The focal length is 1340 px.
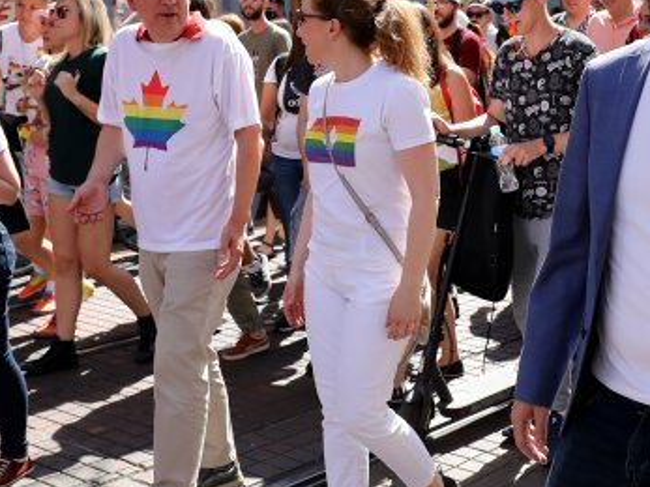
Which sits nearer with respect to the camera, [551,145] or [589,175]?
[589,175]

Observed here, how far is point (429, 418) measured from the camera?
593 cm

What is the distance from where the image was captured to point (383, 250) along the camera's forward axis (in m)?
4.36

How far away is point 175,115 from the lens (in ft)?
16.3

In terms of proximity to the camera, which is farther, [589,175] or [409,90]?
[409,90]

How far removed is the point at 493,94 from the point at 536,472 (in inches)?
73.3

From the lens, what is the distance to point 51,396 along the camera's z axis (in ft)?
22.5

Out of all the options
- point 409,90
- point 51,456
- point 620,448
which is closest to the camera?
point 620,448

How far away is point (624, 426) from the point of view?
2.68 meters

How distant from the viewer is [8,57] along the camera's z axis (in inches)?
375

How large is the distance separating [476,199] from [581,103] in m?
3.01

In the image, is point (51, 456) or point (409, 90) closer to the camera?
point (409, 90)

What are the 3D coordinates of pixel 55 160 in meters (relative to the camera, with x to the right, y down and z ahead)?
(-1.42, -0.44, 7.44)

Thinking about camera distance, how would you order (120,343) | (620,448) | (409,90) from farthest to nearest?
(120,343) > (409,90) > (620,448)

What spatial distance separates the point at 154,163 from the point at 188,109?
230 mm

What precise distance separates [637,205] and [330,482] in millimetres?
2100

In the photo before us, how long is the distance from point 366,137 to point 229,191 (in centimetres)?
84

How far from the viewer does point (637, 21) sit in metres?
7.87

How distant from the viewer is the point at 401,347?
174 inches

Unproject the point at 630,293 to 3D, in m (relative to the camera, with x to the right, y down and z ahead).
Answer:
(0.62, 0.10, 2.68)

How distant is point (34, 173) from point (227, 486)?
417 cm

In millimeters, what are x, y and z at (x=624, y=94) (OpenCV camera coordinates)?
(616, -308, 2721)

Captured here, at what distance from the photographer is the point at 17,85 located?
9.56 meters
